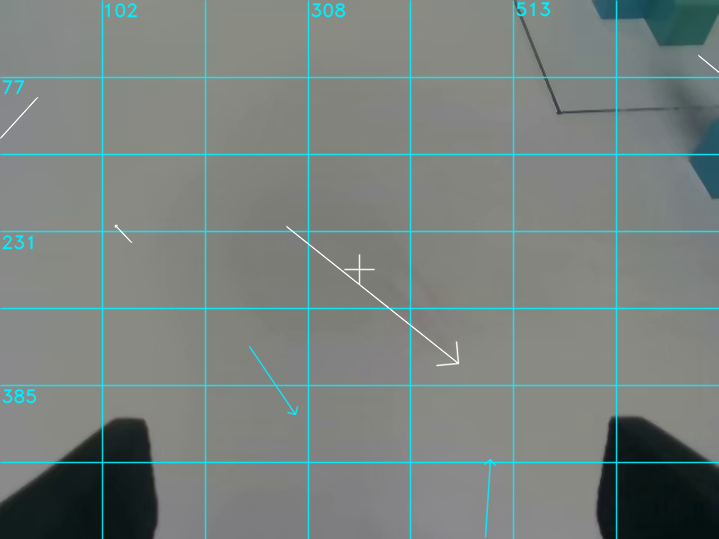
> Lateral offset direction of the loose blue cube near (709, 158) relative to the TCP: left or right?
right
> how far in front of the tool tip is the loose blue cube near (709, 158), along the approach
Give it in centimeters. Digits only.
29.6
